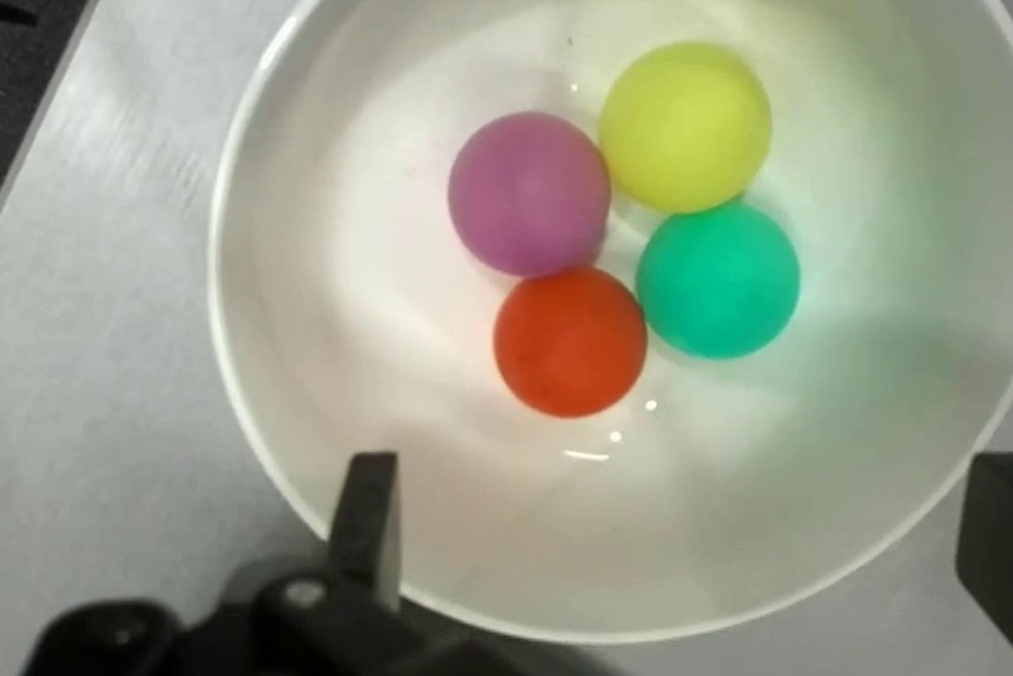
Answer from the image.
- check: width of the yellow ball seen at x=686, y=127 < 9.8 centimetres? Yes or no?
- Yes.
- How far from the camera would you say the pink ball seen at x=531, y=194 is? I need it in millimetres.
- 257 millimetres.
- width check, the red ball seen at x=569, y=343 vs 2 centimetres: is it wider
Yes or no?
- Yes.
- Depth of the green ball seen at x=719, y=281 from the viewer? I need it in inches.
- 10.3 inches.
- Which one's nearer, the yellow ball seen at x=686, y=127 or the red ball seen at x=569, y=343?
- The yellow ball.
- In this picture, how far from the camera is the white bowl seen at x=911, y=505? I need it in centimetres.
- 24.4 centimetres.
